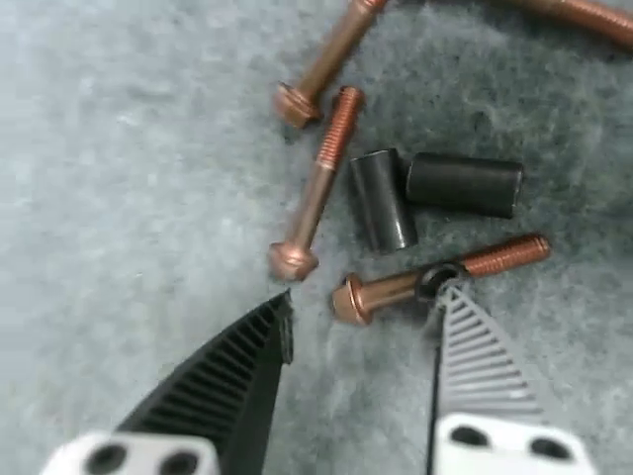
Between the point at column 53, row 61 and the bolt at column 391, row 288, the one closer to the camera is the bolt at column 391, row 288.
The vector from the point at column 304, row 406 to the bolt at column 391, row 288 has a length of 7.0 centimeters.
The point at column 76, row 126 is at a depth of 22.4 centimeters.
From where the picture was taken, the point at column 385, row 440 is about 17.9 centimeters away.
